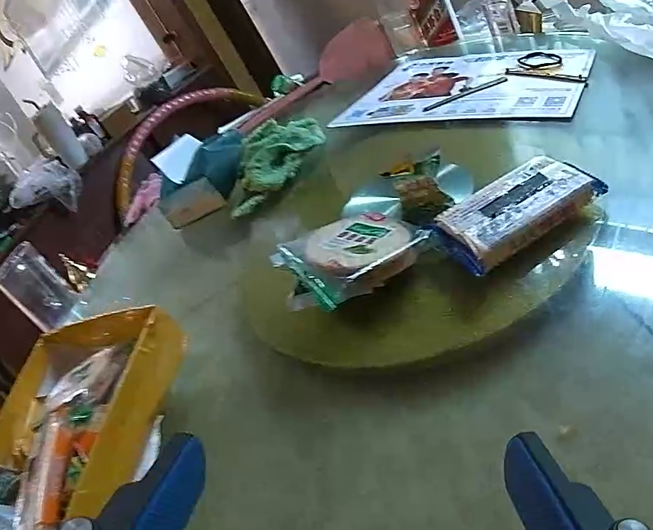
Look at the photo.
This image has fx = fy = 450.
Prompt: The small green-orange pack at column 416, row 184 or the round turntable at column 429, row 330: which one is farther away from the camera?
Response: small green-orange pack

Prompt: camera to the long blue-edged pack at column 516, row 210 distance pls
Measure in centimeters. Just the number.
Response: 26.9

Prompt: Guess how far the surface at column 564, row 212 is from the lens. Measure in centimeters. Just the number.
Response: 26.3

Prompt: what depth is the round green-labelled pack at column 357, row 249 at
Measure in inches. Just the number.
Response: 11.5

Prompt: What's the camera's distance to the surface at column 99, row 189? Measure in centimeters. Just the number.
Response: 132.5

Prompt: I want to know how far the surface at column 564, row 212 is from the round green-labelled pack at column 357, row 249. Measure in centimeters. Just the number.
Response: 14.1

